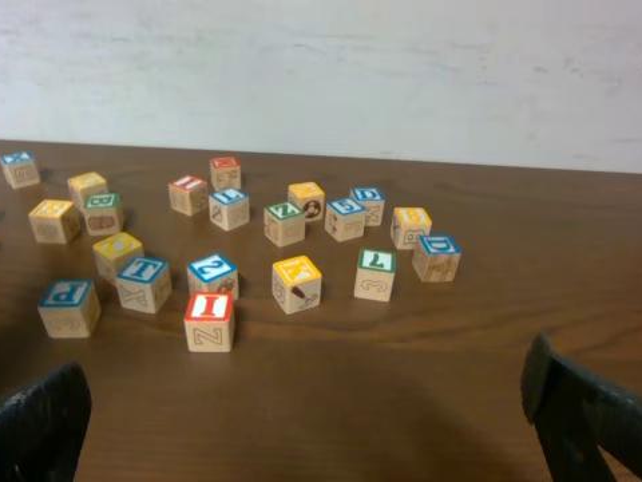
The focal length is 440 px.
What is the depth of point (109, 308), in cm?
33.8
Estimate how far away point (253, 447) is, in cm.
24.9
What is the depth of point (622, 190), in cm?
55.8
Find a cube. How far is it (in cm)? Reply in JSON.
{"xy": [68, 307], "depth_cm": 29.3}
